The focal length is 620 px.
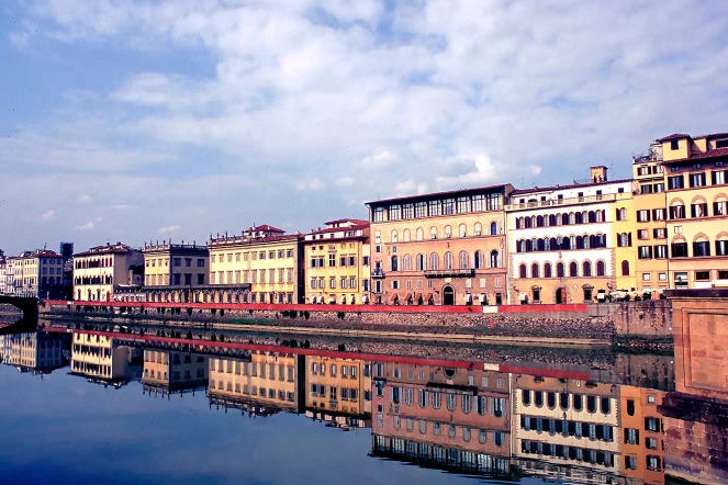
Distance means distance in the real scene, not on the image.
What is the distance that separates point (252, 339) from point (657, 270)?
43.4 meters

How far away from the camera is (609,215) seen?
61.1 metres

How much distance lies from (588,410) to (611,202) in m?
35.6

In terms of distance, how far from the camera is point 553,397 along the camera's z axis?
110ft

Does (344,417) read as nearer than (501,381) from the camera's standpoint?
Yes

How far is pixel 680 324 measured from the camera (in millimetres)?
18069

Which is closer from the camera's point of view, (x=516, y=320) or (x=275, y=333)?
(x=516, y=320)

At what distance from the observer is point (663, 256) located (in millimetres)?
58216

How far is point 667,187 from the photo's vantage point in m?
57.9

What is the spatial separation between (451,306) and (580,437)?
3741cm

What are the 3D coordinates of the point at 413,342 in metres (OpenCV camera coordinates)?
(4.93, 10.04, 62.48)

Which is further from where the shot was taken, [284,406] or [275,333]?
[275,333]

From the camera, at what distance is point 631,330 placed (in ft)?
170

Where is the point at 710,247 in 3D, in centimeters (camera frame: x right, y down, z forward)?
(3057, 44, 5533)

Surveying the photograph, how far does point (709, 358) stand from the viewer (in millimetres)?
17238

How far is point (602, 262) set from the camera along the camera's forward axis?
6139cm

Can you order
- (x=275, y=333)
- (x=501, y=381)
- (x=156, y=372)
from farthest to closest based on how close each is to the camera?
(x=275, y=333) > (x=156, y=372) > (x=501, y=381)

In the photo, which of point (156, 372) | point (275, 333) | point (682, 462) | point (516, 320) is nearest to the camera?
point (682, 462)

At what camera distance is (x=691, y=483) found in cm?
1733

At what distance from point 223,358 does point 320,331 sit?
19.2m

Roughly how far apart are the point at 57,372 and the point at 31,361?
8157 mm

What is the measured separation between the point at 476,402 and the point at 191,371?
2559cm

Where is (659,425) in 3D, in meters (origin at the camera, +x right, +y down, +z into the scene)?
(12.66, 7.84, 26.98)
